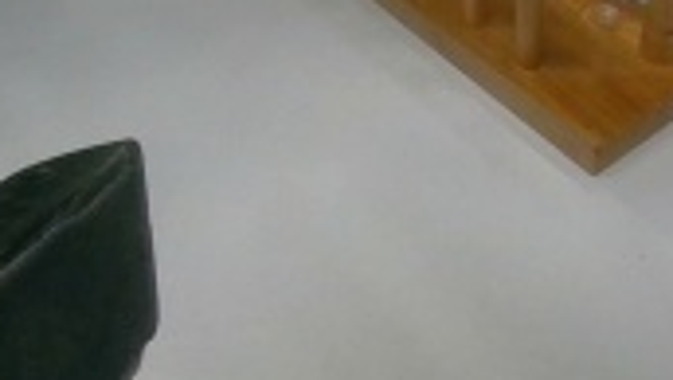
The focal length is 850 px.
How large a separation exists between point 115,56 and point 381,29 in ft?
0.34

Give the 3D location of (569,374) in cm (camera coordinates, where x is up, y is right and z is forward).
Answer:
(-5.1, 6.5, 23.3)

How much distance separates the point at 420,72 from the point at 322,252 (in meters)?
0.09

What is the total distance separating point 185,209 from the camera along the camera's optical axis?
0.954ft

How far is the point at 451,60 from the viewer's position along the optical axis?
0.32 metres

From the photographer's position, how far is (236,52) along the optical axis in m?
0.34

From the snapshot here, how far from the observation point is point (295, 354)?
9.85 inches

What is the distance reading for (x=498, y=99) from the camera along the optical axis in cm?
30.2

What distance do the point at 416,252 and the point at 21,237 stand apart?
0.658 feet

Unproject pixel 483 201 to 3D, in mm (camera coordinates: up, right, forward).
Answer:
(-4, 48, 275)

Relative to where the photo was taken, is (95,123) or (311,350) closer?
(311,350)

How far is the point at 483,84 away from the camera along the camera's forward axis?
30.5cm

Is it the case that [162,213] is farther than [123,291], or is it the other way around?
[162,213]

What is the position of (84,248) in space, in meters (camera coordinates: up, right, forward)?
(-0.005, -0.021, 0.078)

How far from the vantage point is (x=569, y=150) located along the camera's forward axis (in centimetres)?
28.0

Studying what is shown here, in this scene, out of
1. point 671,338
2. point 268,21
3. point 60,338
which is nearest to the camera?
point 60,338

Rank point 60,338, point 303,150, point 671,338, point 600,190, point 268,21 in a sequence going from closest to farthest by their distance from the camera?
1. point 60,338
2. point 671,338
3. point 600,190
4. point 303,150
5. point 268,21

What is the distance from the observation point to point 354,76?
0.32 metres

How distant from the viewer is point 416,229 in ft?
0.89

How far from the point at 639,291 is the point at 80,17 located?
248 millimetres

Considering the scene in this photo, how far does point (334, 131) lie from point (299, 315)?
0.07 metres

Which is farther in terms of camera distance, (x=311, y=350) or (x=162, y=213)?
(x=162, y=213)

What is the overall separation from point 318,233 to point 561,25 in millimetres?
118
